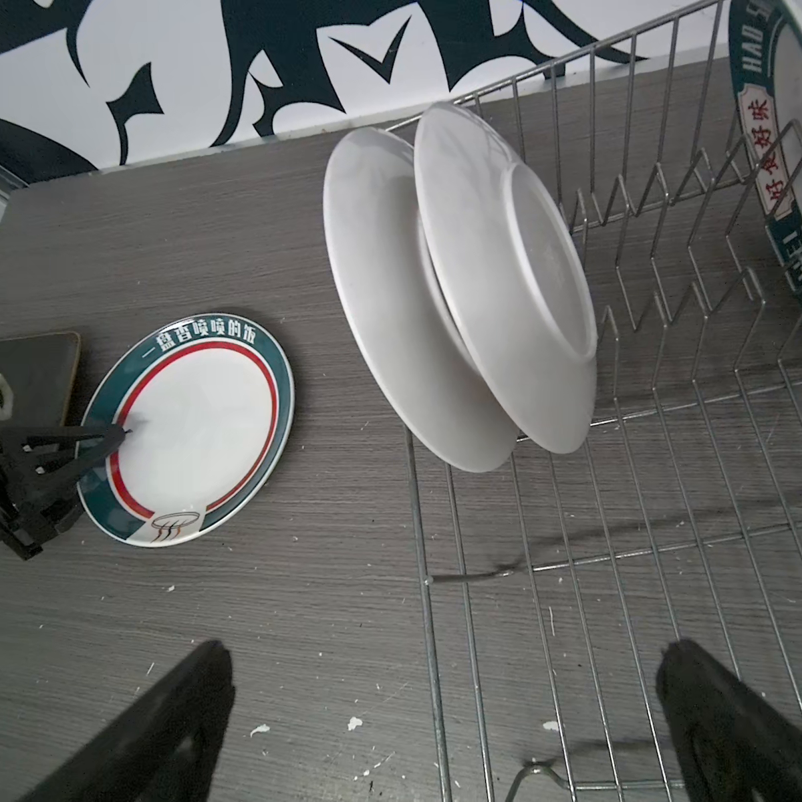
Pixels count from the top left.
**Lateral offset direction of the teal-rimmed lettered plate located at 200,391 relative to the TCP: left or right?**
Left

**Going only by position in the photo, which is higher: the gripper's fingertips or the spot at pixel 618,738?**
The gripper's fingertips

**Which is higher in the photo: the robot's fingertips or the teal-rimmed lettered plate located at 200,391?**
The teal-rimmed lettered plate located at 200,391

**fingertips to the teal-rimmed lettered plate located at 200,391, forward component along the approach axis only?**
32.6 cm

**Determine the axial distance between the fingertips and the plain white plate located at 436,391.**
13.2 cm

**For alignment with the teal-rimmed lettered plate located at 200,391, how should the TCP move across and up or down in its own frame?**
Left 23.1 cm; down 9.1 cm

